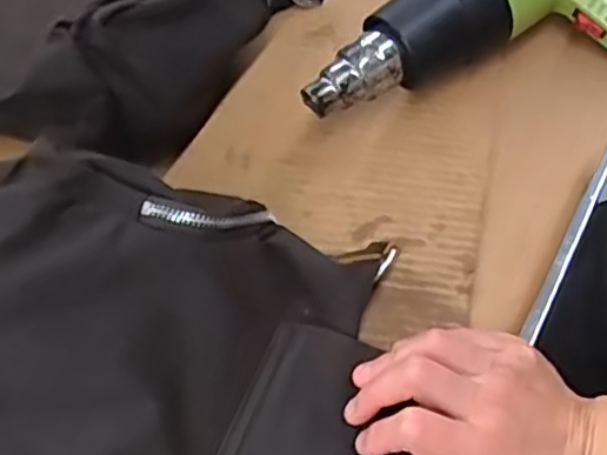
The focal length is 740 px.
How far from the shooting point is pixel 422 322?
42.3 cm

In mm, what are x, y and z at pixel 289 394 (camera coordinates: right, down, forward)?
(-5, 86, 401)

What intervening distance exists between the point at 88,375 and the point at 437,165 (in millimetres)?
229

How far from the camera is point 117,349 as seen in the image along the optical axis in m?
0.379

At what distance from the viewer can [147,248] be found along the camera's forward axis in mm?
383

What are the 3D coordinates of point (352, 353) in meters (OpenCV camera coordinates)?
(0.027, 0.067, 0.406)

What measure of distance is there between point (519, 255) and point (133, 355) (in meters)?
0.220

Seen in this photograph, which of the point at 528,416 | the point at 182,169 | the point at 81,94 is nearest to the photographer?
the point at 528,416

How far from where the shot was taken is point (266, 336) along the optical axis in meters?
0.402

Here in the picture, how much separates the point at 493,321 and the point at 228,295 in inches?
5.80

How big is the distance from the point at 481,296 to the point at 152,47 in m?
0.233

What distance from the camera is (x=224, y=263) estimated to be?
0.397m

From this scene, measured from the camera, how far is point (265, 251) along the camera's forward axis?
1.346ft

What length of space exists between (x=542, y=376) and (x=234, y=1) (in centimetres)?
29.3

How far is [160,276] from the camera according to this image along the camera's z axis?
0.384 metres

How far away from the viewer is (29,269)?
368 mm

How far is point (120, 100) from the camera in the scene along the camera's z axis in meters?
0.433

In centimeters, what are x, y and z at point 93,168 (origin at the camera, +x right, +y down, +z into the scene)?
(-9.9, -2.9, 39.3)

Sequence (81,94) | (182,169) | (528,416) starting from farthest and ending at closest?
1. (182,169)
2. (81,94)
3. (528,416)

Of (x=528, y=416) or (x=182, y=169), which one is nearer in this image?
(x=528, y=416)

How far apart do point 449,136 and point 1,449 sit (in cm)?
29.2

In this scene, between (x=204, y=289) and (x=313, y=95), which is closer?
(x=204, y=289)
